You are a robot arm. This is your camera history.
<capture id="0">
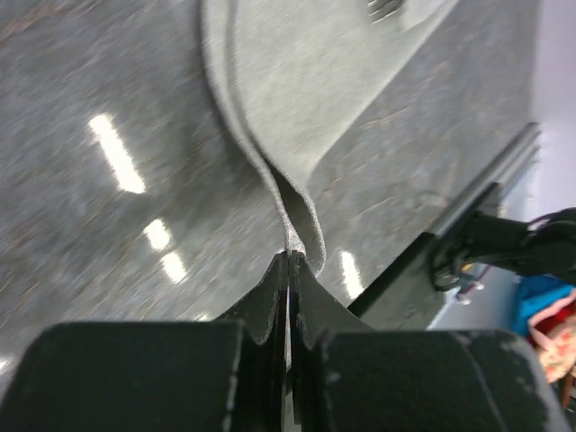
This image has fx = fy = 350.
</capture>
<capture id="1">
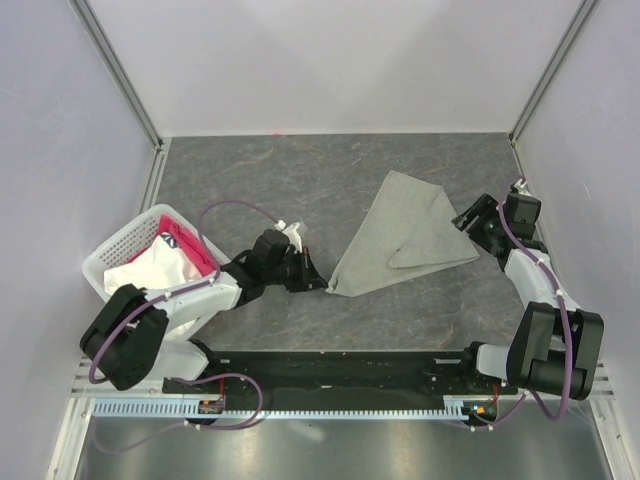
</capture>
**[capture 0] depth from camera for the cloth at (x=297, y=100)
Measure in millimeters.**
217

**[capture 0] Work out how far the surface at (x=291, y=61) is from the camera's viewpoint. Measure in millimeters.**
210

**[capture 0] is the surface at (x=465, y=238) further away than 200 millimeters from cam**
Yep.

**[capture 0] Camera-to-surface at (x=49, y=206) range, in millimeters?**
142

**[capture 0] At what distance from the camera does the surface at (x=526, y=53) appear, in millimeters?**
496

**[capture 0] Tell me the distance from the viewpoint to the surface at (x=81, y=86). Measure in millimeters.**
141

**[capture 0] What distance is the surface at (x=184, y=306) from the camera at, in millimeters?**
196

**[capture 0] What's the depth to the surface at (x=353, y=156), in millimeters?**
271

